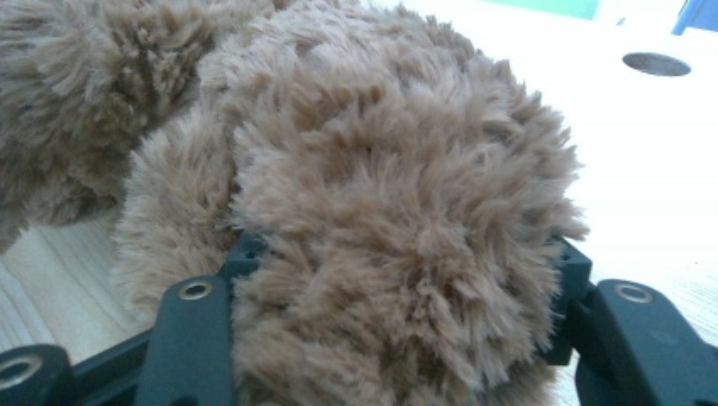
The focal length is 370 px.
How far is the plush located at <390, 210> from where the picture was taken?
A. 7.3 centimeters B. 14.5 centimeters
A. 7.3 centimeters
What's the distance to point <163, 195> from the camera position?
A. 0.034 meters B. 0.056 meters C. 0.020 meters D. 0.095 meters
D. 0.095 meters
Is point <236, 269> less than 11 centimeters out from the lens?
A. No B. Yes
B. Yes
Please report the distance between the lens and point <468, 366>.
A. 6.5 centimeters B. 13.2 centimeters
A. 6.5 centimeters
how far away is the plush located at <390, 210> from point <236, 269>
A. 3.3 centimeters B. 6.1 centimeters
A. 3.3 centimeters
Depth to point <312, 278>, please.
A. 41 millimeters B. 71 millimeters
B. 71 millimeters
